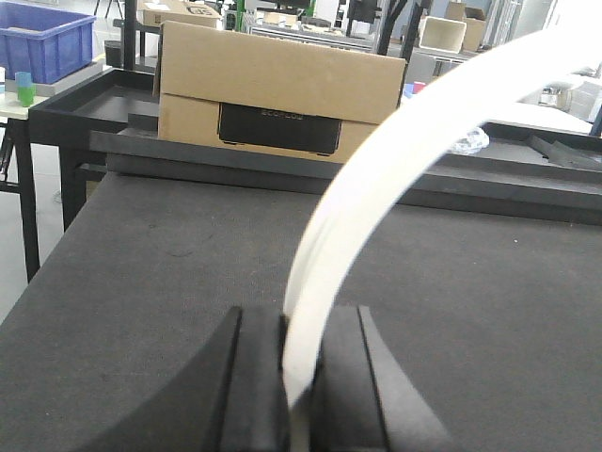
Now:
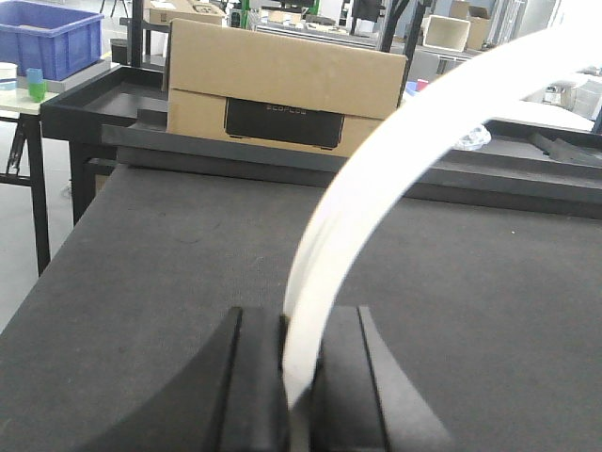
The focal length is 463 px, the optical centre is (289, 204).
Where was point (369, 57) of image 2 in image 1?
[365, 60]
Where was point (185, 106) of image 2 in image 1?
[177, 112]
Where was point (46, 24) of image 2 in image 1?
[36, 26]
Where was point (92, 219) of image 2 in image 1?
[79, 232]
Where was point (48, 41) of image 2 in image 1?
[37, 44]
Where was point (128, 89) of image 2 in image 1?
[121, 93]
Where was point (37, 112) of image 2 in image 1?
[25, 117]
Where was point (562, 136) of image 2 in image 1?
[561, 138]
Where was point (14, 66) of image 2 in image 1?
[3, 69]
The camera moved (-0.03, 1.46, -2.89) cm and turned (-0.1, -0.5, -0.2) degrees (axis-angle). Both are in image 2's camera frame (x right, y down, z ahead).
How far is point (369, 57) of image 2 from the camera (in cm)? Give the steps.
Same point in image 1: (365, 60)
Lens distortion: small
With the camera's turn undone = (365, 60) rotated by (0.1, 0.5, 0.2) degrees = (370, 59)
Parallax in y = 59 − 57 = 2 px, too small to triangulate
Depth ≈ 89.9 cm
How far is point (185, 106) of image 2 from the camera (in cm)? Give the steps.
Same point in image 1: (177, 112)
Lens distortion: small
With the camera's turn undone = (177, 112) rotated by (0.1, 0.5, 0.2) degrees = (182, 111)
Parallax in y = 111 − 106 = 5 px, too small to triangulate
Depth ≈ 90.1 cm
